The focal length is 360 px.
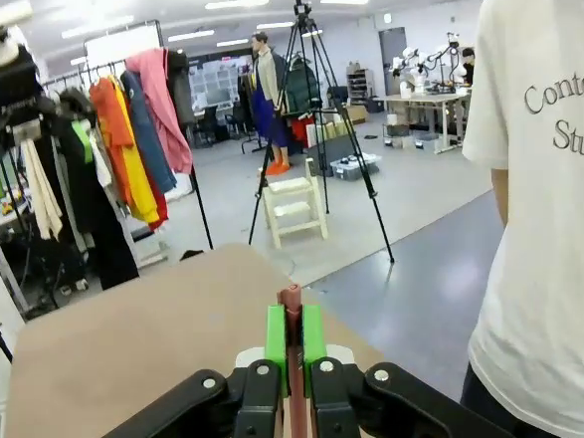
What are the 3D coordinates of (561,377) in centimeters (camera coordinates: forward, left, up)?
(36.1, -37.0, -21.4)

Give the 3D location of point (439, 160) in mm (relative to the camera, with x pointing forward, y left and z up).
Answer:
(4191, -1818, 724)

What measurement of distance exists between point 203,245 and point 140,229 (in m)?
0.682

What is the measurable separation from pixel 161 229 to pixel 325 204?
1641mm

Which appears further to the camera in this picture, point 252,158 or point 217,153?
point 217,153

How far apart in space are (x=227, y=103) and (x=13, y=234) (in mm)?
4096

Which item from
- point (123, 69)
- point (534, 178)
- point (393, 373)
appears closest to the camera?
point (393, 373)

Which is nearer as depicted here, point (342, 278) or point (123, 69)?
point (123, 69)

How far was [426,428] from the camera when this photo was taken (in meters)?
0.081

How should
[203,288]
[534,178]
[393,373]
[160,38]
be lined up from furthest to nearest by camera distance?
[160,38] > [203,288] > [534,178] > [393,373]

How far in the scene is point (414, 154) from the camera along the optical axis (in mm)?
4519

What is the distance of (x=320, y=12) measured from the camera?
5328 mm

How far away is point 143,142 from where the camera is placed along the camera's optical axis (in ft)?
5.257

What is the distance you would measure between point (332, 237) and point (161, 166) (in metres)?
1.564

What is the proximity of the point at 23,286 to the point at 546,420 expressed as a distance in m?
3.714

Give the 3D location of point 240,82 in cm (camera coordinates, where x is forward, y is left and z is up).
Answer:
(519.5, 77.9, 207.7)

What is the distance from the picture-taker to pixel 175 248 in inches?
119.60

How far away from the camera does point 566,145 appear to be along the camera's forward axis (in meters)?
0.332

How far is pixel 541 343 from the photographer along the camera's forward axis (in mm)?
390

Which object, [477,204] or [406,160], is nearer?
[477,204]

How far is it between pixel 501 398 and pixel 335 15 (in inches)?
244.83

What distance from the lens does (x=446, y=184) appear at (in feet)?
11.352

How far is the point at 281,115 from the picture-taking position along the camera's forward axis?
147.73 inches
